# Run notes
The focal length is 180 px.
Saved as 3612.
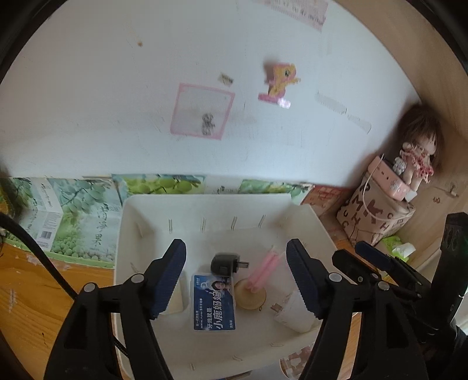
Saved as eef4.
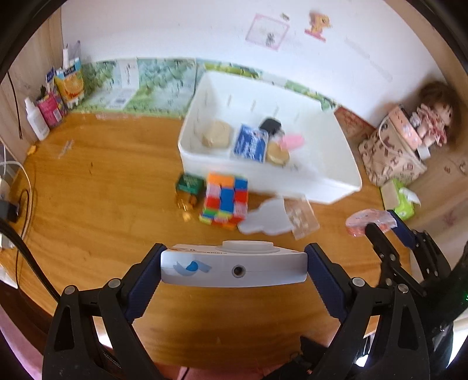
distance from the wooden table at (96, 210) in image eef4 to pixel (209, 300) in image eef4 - 0.222 m
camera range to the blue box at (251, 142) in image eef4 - 0.308 m
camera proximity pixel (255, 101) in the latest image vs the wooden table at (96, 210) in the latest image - the wooden table at (96, 210) in the latest image
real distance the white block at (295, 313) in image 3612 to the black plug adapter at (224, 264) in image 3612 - 0.132 m
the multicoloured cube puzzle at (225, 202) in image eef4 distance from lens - 0.224 m
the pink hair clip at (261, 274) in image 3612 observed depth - 0.248 m
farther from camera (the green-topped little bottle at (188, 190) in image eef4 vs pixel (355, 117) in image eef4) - pixel (355, 117) in image eef4
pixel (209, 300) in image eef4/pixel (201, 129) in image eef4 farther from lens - pixel (201, 129) in image eef4
